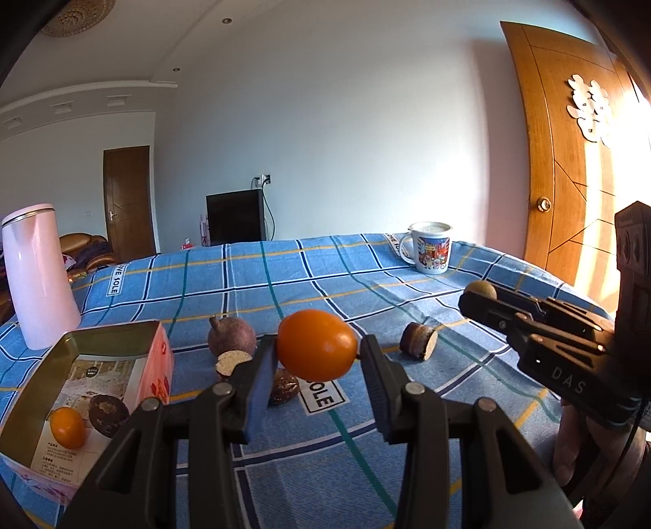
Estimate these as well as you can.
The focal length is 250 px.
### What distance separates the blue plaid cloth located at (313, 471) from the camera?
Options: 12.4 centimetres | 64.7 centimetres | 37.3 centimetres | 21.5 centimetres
12.4 centimetres

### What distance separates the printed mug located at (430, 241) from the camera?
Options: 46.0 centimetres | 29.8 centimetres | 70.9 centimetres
46.0 centimetres

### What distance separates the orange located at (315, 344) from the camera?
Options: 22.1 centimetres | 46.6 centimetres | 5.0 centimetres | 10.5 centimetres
10.5 centimetres

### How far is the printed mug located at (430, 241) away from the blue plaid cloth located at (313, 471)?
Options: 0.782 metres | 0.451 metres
0.451 metres

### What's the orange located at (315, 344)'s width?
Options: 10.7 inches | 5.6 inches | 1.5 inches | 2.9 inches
1.5 inches

